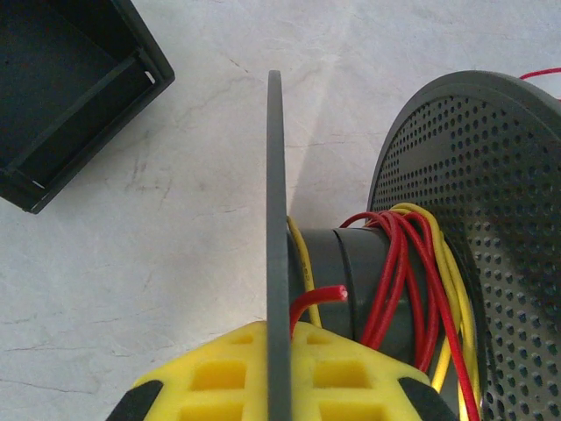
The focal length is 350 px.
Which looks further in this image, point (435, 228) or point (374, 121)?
point (374, 121)

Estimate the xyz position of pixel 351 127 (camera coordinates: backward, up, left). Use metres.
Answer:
(-0.281, 0.069, -0.062)

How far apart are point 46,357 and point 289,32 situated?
288mm

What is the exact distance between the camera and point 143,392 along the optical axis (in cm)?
6.1

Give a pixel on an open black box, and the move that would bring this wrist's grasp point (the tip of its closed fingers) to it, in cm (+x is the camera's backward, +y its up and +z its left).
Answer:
(61, 88), offset (-13.6, 11.8, 14.4)

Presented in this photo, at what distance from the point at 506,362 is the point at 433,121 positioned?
8.8 centimetres

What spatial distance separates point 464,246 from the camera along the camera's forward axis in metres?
0.112

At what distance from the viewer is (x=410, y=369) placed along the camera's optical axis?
6.7 centimetres

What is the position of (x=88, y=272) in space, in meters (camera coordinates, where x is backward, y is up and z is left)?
(-0.219, -0.039, 0.120)

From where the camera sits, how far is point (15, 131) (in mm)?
218

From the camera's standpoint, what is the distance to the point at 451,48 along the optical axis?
31.9cm

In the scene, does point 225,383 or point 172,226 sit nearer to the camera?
point 225,383

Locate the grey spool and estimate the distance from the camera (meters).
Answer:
(337, 254), 0.126 meters

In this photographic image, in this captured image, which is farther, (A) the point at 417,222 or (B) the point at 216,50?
(B) the point at 216,50

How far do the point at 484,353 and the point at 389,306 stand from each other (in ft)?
0.097

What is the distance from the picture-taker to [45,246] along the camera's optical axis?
0.215m

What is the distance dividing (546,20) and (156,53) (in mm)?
398

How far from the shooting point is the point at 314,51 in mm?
283

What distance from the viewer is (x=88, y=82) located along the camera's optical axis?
0.233 meters
